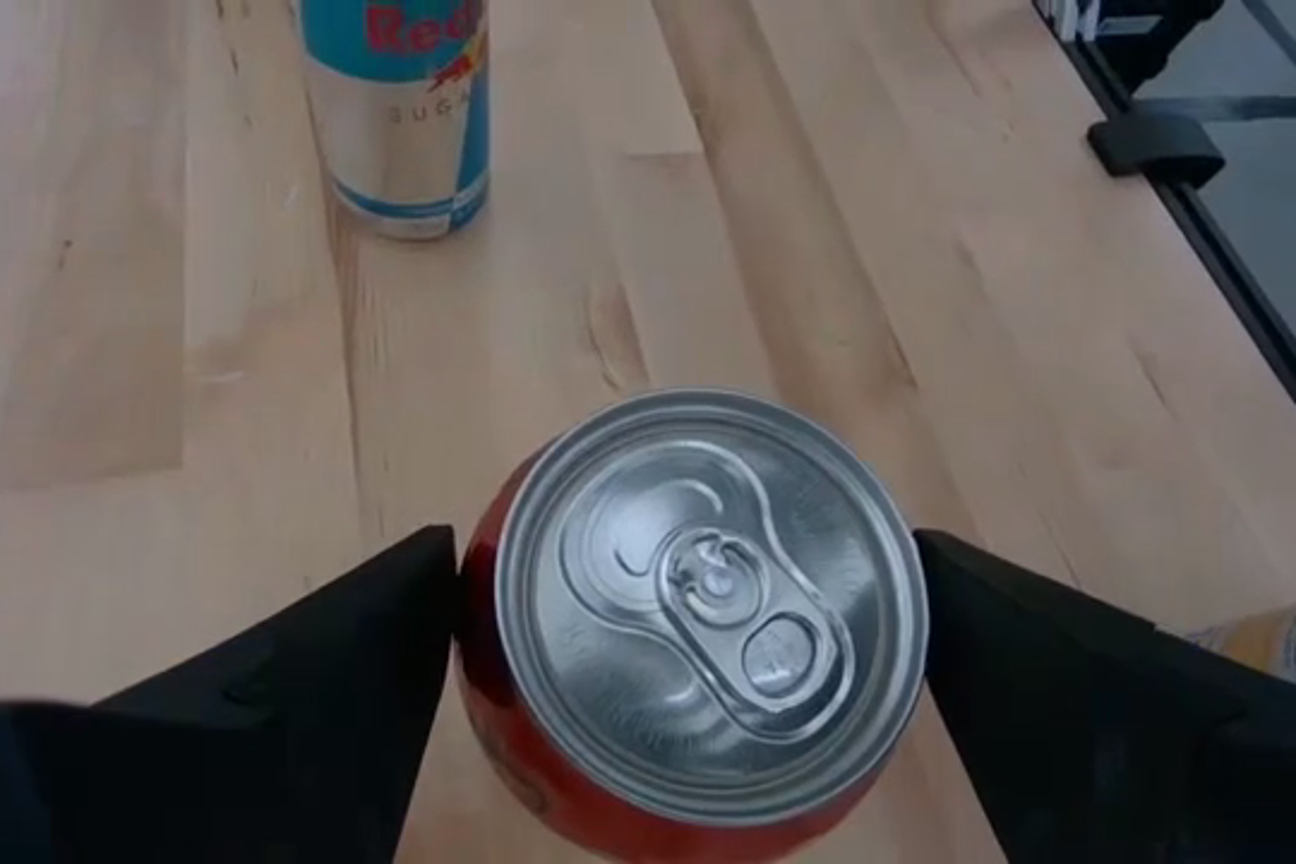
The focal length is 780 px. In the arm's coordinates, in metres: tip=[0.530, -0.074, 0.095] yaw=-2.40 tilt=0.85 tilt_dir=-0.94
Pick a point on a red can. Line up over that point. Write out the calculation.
Red can: at (685, 637)
Spot straight below the gripper: (703, 574)
Error right in the image ≈ -0.007 m
Error up in the image ≈ -0.013 m
Image right, in the arm's axes = (cos(yaw), sin(yaw)) = (cos(-2.40), sin(-2.40)) = (-0.737, -0.675)
Image up, in the arm's axes = (-sin(yaw), cos(yaw)) = (0.675, -0.737)
Move = error right × image right + error up × image up = -0.007 × (-0.737, -0.675) + (-0.013) × (0.675, -0.737) = (-0.004, 0.014) m
New position = tip + move = (0.530, -0.074) + (-0.004, 0.014) = (0.526, -0.060) m
Distance to move = √((-0.004)² + 0.014²) = 0.015 m
Lined up before moving (within 0.02 m)? 0.015 < 0.02, so yes
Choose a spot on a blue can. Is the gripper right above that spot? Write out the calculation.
Blue can: at (399, 109)
Spot straight below the gripper: (703, 574)
Error right in the image ≈ -0.069 m
Error up in the image ≈ 0.143 m
Image right, in the arm's axes = (cos(yaw), sin(yaw)) = (cos(-2.40), sin(-2.40)) = (-0.737, -0.675)
Image up, in the arm's axes = (-sin(yaw), cos(yaw)) = (0.675, -0.737)
Move = error right × image right + error up × image up = -0.069 × (-0.737, -0.675) + 0.143 × (0.675, -0.737) = (0.147, -0.059) m
New position = tip + move = (0.530, -0.074) + (0.147, -0.059) = (0.677, -0.133) m
Distance to move = √(0.147² + (-0.059)²) = 0.158 m
Lined up (within 0.02 m)? 0.158 ≥ 0.02, so no
